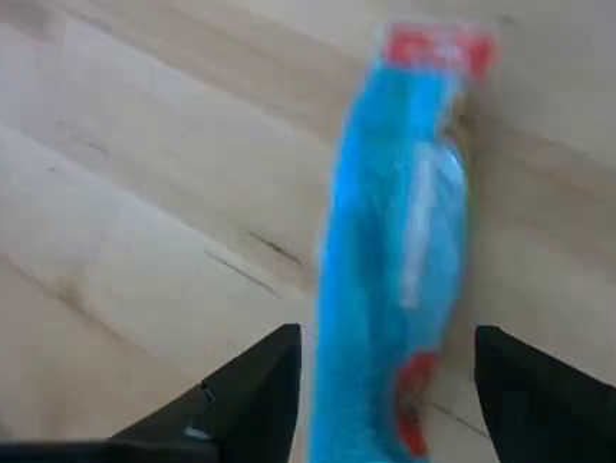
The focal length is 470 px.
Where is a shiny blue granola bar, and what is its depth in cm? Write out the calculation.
Position in the image: (392, 273)
Edges: (320, 254), (461, 274)
Span in pixels = sqrt((461 - 320)^2 + (274 - 254)^2) = 142 px
Real span: about 3.7 cm
Depth = focal length * real span / span in pixels = 470 * 3.7 / 142 = 12.2 cm
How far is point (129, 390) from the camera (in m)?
0.161
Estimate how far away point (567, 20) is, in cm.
13.6
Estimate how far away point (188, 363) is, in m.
0.157
